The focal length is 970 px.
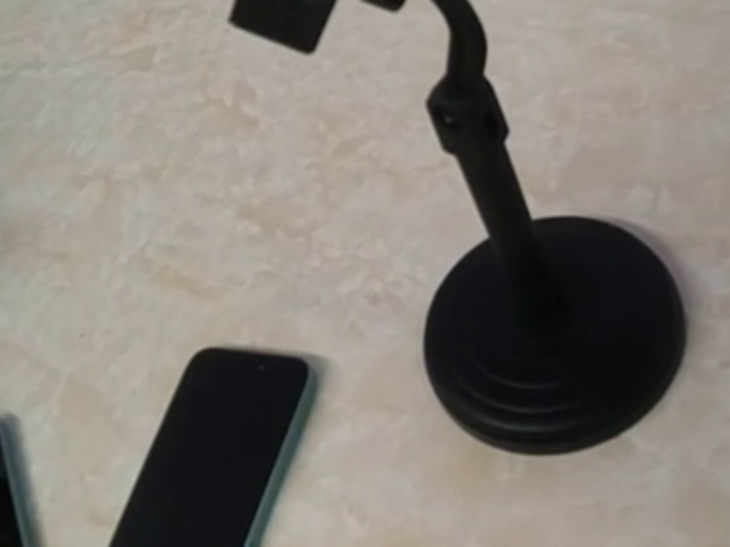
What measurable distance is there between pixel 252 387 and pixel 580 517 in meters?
0.162

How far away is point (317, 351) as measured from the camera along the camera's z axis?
0.454 meters

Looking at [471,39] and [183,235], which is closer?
[471,39]

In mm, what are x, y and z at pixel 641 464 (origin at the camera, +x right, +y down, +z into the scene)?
(107, 74, 365)

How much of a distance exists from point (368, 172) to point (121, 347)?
0.159 metres

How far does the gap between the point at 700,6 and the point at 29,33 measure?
1.675 ft

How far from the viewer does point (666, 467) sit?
36.0cm

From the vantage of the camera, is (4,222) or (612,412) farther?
(4,222)

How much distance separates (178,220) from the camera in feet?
1.784

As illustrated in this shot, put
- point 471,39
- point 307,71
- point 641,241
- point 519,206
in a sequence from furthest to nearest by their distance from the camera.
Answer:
point 307,71, point 641,241, point 519,206, point 471,39

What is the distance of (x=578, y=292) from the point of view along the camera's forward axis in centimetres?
40.1

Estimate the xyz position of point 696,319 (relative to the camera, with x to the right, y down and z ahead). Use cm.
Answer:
(13.9, 1.9, 39.2)

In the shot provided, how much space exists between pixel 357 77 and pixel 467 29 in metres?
0.296

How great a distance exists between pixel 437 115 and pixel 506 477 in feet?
0.518

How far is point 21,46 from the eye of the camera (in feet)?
2.401

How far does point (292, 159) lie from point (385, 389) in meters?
0.167

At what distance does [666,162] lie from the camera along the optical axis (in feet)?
1.461

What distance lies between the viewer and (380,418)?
421 millimetres

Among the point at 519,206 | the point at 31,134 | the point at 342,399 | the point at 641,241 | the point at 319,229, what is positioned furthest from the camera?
the point at 31,134

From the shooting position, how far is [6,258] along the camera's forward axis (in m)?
0.583

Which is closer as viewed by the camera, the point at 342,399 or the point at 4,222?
the point at 342,399

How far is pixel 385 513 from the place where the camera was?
0.393 meters

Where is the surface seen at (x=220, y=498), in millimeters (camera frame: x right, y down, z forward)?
(-63, 97, 416)
